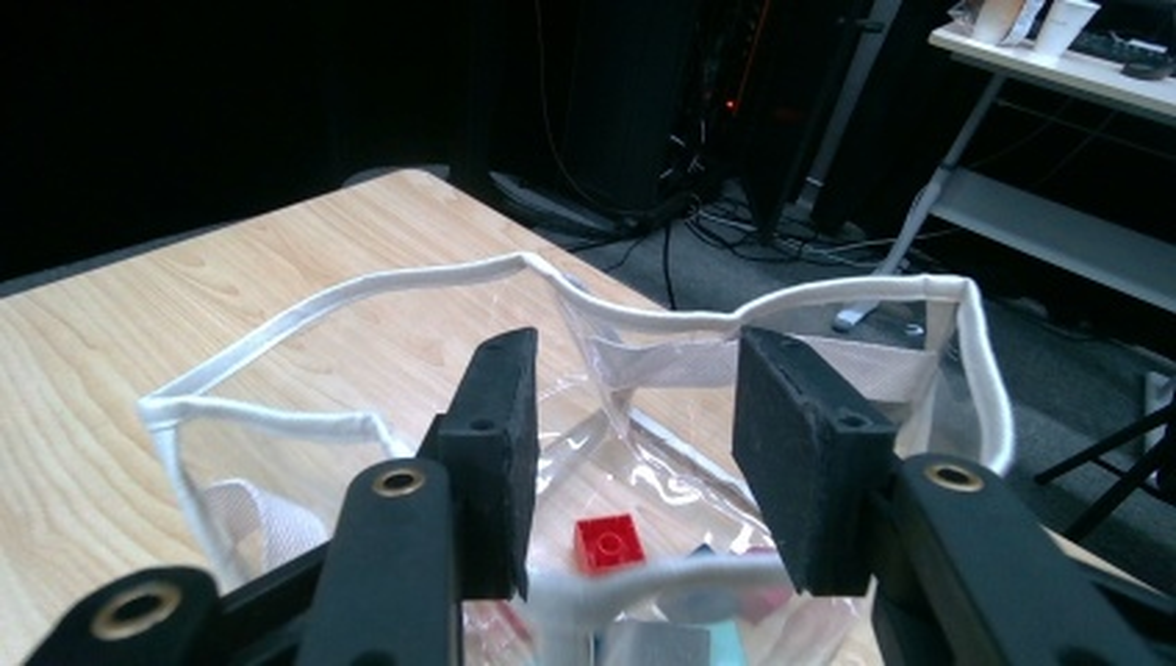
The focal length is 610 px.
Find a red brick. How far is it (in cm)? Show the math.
Pixel: (608, 542)
Endpoints: (574, 548), (640, 540)
Size in pixels = √((640 − 574)² + (548 − 540)²) = 66 px
Physical size ≈ 3.6 cm
Distance from the camera = focal length × physical size ÷ size in pixels = 610 × 3.6 ÷ 66 = 33.3 cm
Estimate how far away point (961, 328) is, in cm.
21.7
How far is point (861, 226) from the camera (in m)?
2.006
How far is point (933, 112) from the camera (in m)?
1.704
